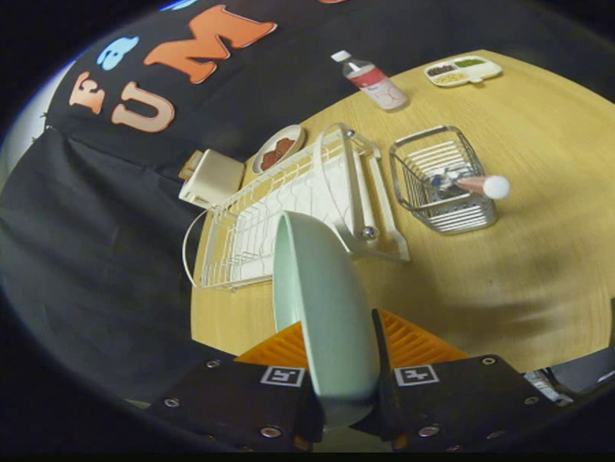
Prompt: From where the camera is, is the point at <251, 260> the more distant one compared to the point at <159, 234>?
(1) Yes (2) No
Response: 2

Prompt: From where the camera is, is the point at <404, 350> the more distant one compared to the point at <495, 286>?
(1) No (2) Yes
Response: 1

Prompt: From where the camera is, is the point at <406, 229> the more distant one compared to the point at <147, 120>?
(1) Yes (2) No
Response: 2

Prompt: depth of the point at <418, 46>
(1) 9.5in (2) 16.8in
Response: 2

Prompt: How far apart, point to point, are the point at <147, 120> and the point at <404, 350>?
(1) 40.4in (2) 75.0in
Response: 1

